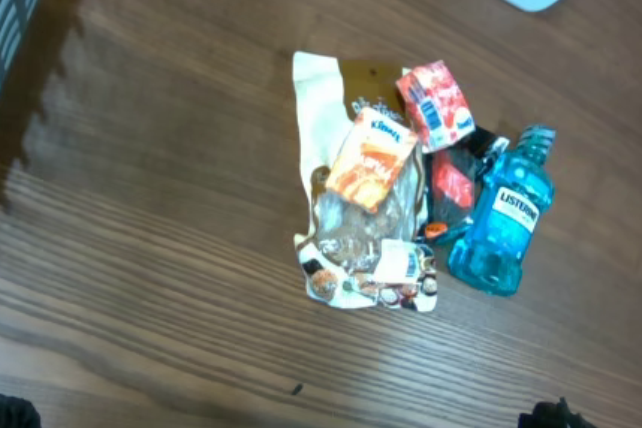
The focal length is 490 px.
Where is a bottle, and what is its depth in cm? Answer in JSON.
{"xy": [487, 255], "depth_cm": 46.5}
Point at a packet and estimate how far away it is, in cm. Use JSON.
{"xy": [367, 267], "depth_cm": 43.1}
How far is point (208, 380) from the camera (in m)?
0.42
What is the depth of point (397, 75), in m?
0.46
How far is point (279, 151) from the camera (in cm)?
42.8
